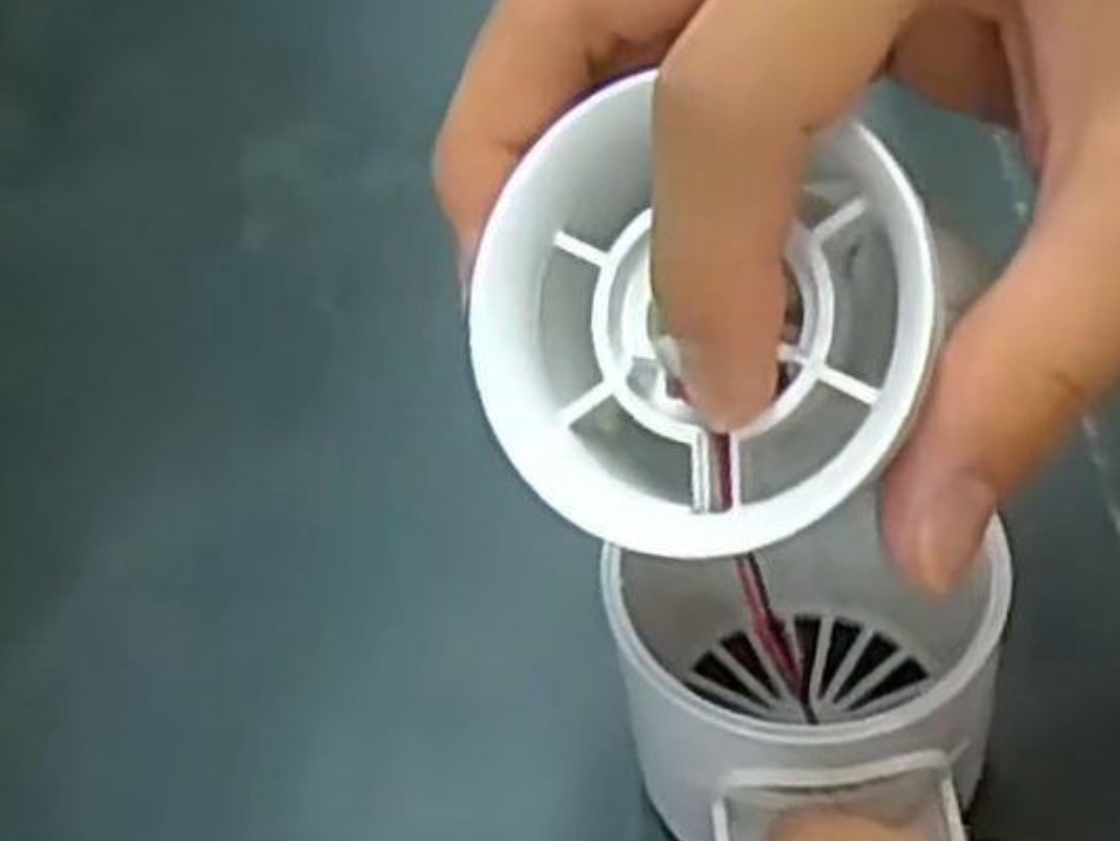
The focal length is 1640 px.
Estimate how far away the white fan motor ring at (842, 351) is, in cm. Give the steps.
Edge pixels: (654, 73), (654, 557)
Actual span ≈ 5.8 cm
Span in the image = 557 - 73 = 484 px
Distance from the camera = focal length · actual span / span in the image = 1640 · 5.8 / 484 = 19.7 cm
